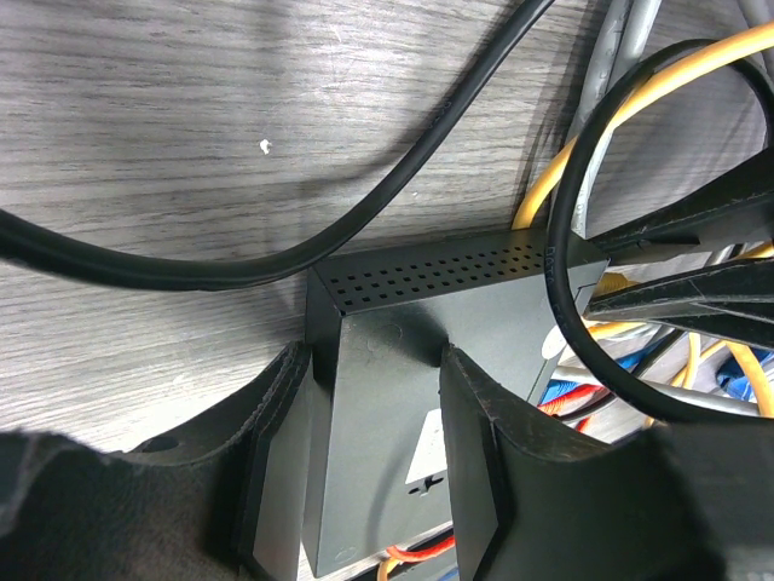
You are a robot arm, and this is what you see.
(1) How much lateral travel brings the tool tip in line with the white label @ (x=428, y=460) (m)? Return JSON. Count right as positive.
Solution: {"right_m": 0.019}
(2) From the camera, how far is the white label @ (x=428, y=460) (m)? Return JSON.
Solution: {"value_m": 0.185}
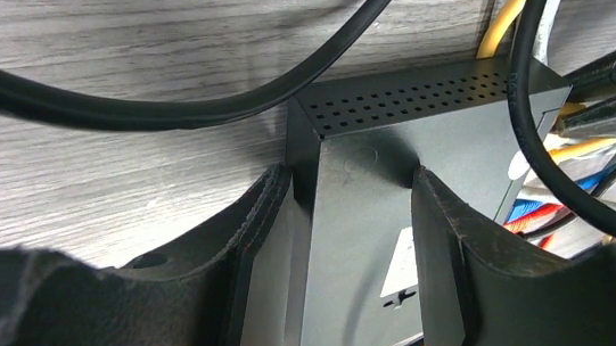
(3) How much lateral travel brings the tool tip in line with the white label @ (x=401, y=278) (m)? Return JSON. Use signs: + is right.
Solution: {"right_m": 0.019}
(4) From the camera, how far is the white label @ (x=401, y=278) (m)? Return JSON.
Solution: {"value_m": 0.186}
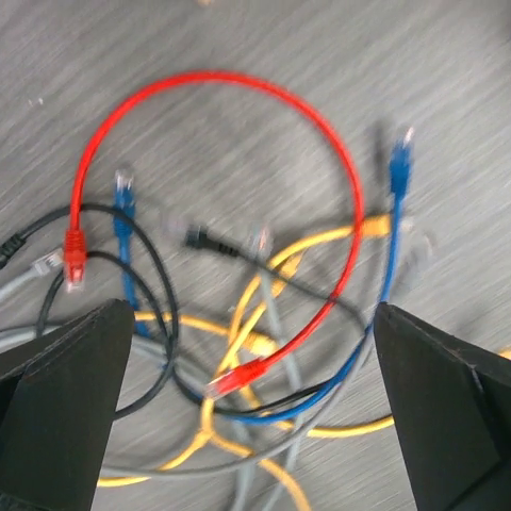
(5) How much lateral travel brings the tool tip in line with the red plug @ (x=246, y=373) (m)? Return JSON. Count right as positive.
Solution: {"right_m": -0.007}
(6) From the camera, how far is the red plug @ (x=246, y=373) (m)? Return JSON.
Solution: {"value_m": 0.277}
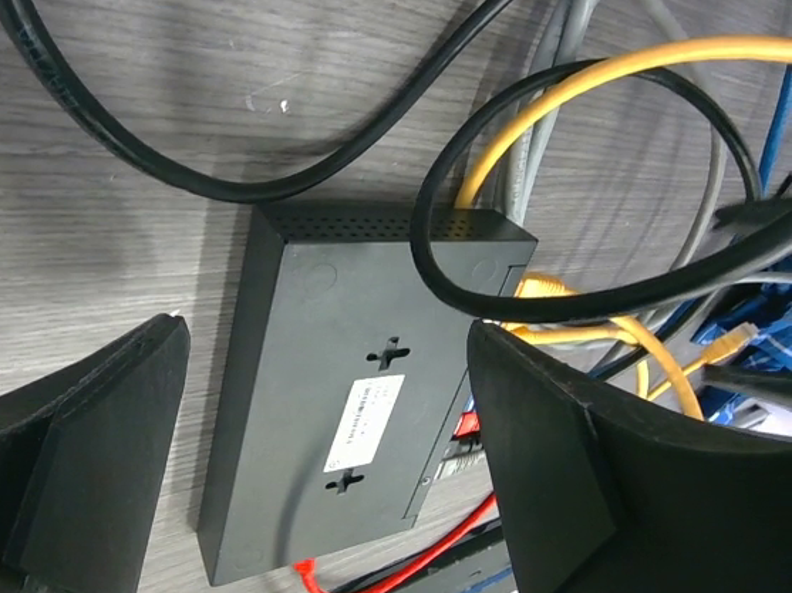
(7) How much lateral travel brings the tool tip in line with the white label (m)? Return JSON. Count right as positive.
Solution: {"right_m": 0.016}
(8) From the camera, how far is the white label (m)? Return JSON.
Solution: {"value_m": 0.203}
